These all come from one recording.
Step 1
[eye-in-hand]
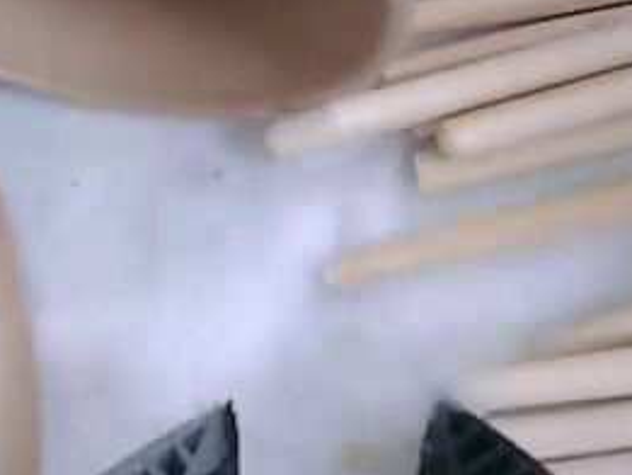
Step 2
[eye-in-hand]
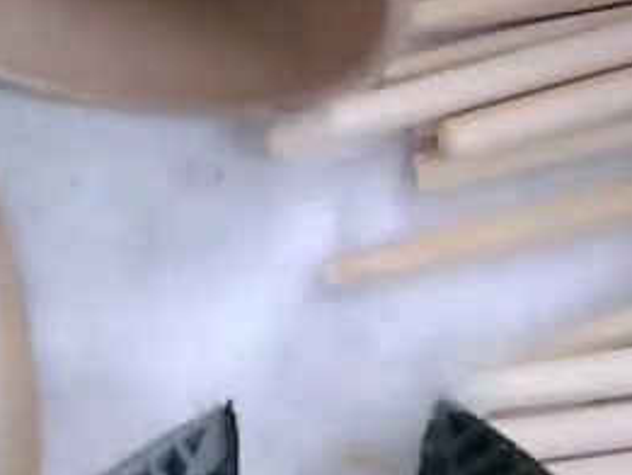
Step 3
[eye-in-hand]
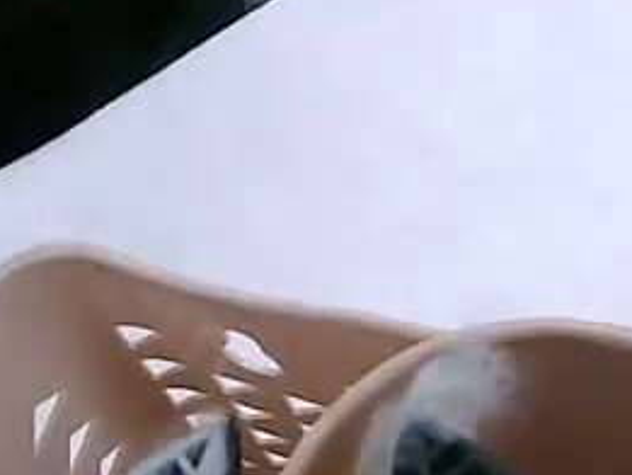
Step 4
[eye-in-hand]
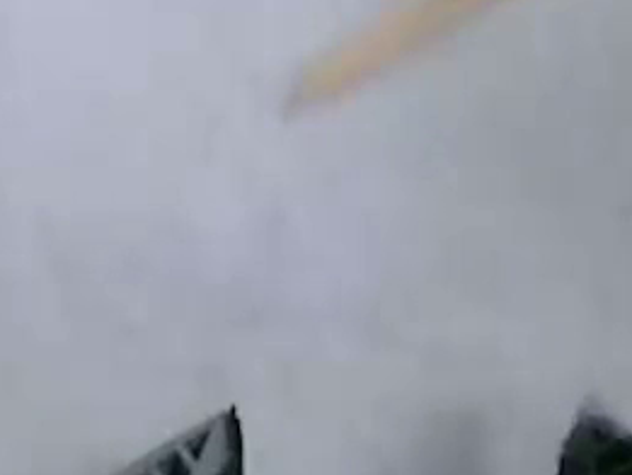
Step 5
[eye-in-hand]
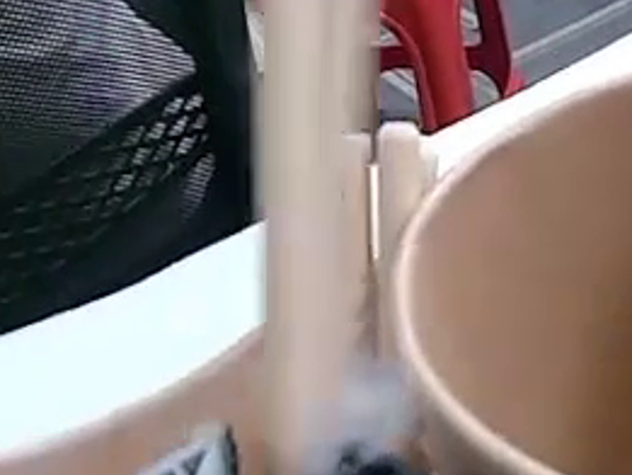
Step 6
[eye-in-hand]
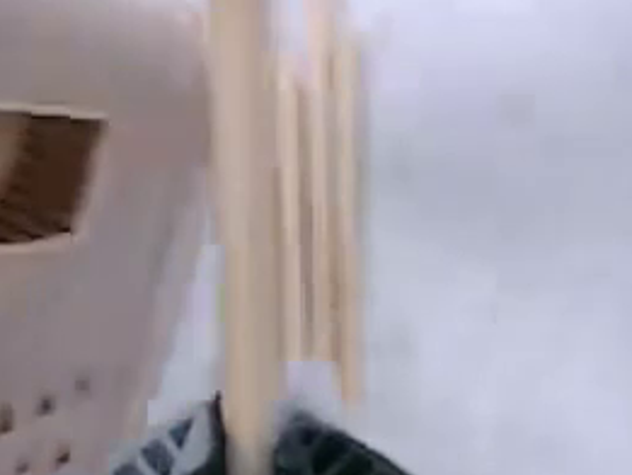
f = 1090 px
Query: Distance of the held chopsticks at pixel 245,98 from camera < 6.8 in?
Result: Yes.
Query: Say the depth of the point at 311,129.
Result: 9.8 in.
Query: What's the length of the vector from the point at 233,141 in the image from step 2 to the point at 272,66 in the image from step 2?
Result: 0.5 in.
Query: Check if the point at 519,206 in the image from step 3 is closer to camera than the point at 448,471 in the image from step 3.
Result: No.
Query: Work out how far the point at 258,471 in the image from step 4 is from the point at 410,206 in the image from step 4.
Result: 1.6 in.
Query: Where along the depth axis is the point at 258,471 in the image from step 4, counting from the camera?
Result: 5.6 in.
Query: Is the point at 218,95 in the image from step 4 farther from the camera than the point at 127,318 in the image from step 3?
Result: No.
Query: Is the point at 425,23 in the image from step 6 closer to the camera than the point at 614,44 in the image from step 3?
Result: Yes.
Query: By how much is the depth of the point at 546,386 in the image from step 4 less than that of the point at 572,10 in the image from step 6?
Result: 3.7 in.
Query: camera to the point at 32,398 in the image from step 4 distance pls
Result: 5.6 in.
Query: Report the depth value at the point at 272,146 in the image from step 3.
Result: 15.0 in.
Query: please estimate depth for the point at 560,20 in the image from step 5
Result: 75.8 in.
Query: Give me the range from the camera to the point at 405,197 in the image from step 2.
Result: 5.5 in.
